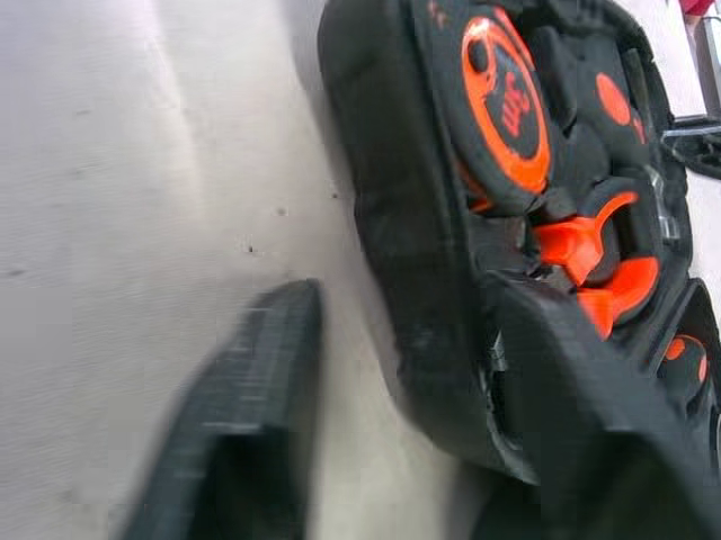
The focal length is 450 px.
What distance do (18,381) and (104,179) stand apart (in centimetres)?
3.6

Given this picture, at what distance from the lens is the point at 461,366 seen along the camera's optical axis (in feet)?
0.328

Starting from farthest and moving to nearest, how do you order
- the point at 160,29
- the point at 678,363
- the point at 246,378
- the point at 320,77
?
the point at 678,363 > the point at 320,77 > the point at 160,29 > the point at 246,378

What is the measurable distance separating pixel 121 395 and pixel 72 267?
0.023m

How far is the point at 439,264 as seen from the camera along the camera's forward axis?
0.321 ft

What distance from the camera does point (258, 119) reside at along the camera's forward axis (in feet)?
0.331

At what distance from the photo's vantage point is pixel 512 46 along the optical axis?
0.411 feet

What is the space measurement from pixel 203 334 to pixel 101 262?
0.072 ft

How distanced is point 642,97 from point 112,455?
0.909ft

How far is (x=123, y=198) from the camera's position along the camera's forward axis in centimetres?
8.1

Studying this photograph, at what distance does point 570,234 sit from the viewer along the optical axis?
14.2 cm

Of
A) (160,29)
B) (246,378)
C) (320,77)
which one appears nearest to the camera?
(246,378)

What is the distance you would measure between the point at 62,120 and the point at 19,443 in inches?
2.11

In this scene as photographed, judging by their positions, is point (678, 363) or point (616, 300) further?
point (678, 363)

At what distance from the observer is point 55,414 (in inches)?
2.74

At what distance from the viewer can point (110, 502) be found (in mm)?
73

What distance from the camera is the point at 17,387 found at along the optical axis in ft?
0.219

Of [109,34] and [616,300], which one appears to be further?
[616,300]

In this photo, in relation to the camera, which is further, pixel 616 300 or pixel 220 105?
pixel 616 300

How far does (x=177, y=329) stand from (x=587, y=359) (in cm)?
7.0

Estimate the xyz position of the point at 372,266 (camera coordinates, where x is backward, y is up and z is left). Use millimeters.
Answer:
(-114, 2, -3)

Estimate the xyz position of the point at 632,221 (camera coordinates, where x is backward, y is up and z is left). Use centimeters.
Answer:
(-17.9, 2.1, -11.0)

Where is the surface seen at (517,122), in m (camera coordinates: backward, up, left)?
(-0.119, 0.041, -0.042)
